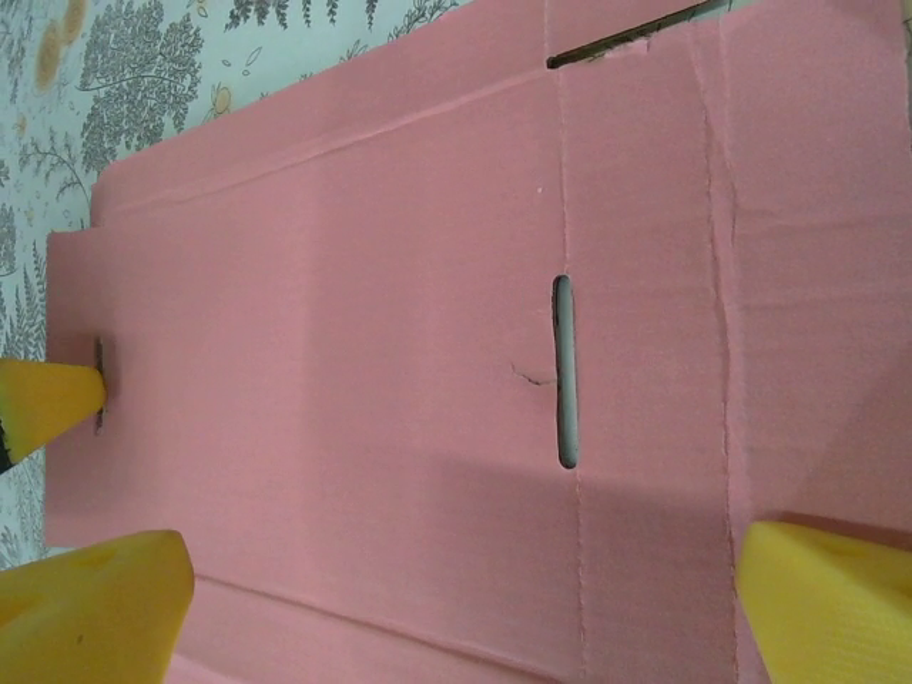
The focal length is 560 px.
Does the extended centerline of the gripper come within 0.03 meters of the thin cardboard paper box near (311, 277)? no
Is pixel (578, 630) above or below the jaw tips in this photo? In the photo, pixel (578, 630) is below the jaw tips.
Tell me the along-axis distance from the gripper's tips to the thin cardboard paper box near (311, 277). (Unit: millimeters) The thin cardboard paper box near (311, 277): 86 millimeters.
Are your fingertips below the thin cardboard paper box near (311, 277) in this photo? Yes.
